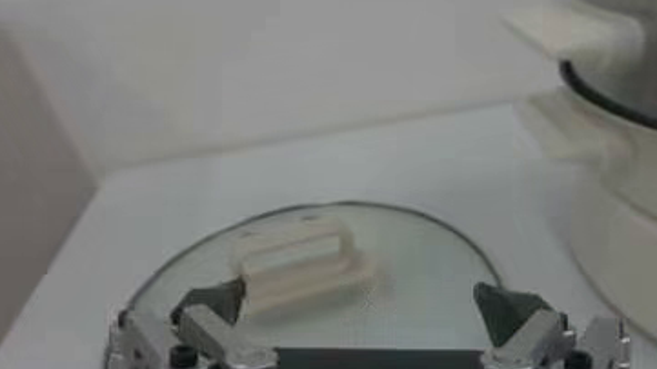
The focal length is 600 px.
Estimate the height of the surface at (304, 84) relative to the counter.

It's 6.0 cm up.

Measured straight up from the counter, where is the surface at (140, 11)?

Its height is 17.0 cm.

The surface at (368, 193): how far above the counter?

It's 0.0 cm up.

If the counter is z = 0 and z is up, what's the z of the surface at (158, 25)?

Its height is 15.3 cm.

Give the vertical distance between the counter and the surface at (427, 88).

Its height is 3.0 cm.

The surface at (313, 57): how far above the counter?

Its height is 9.0 cm.

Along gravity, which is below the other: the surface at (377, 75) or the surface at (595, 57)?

It's the surface at (377, 75).

